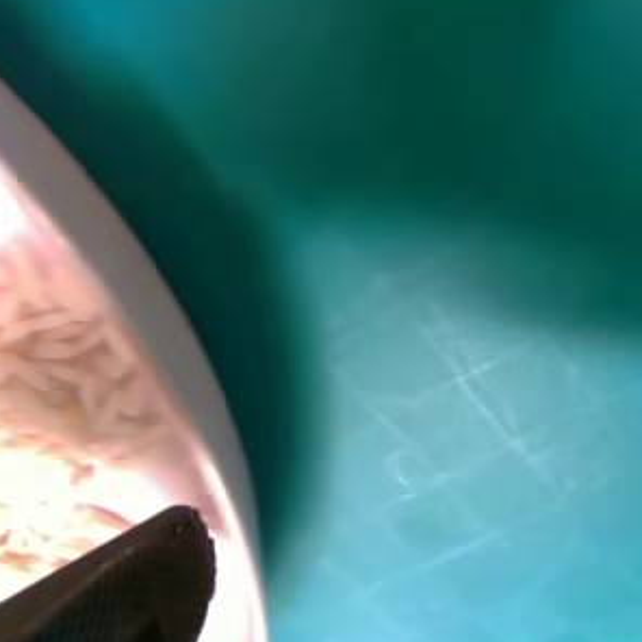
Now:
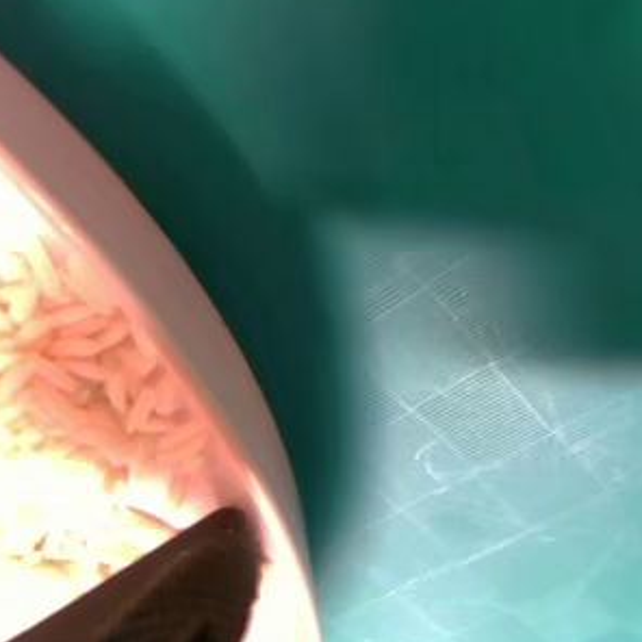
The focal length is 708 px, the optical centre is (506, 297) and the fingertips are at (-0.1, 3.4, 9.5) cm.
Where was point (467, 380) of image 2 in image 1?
[436, 393]
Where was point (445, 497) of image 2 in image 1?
[412, 503]
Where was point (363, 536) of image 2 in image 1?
[329, 538]
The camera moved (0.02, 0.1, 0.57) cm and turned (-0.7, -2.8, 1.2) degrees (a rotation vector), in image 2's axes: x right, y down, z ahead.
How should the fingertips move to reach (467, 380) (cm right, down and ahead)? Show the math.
Same point in image 1: (436, 393)
Lens distortion: small
With the camera's turn undone = (436, 393) rotated by (0.7, 2.8, -1.2) degrees = (473, 385)
Shift in x = 473 - 467 = 6 px, too small to triangulate
Depth: about 8.9 cm
Right of the camera = (x - centre x) * depth / focal length = (467 - 506) * 8.9 / 708 = -0.5 cm
Down from the camera = (y - centre y) * depth / focal length = (380 - 297) * 8.9 / 708 = 1.0 cm
Offset = (right, down, depth) - fingertips = (-0.5, 1.0, 8.9) - (-0.1, 3.4, 9.5) = (-0.4, -2.4, -0.6) cm
Would the fingertips close on that exact spot? no
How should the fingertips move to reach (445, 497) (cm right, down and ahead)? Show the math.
Same point in image 1: (412, 503)
Lens distortion: small
With the camera's turn undone = (412, 503) rotated by (0.7, 2.8, -1.2) degrees = (451, 494)
Shift in x = 451 - 445 = 6 px, too small to triangulate
Depth: about 10.0 cm
Right of the camera = (x - centre x) * depth / focal length = (445 - 506) * 10.0 / 708 = -0.9 cm
Down from the camera = (y - centre y) * depth / focal length = (497 - 297) * 10.0 / 708 = 2.8 cm
Offset = (right, down, depth) - fingertips = (-0.9, 2.8, 10.0) - (-0.1, 3.4, 9.5) = (-0.8, -0.6, 0.5) cm
Would the fingertips close on that exact spot? maybe
